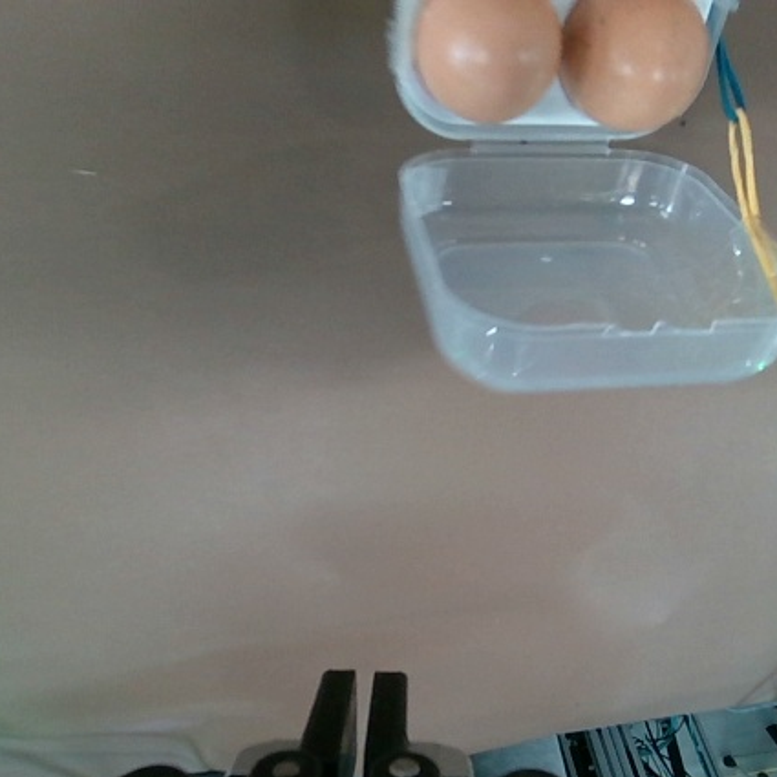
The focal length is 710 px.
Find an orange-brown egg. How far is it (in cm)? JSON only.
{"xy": [487, 53], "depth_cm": 20.8}
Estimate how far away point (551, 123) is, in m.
0.240
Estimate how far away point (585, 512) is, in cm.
47.2
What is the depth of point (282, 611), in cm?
50.0
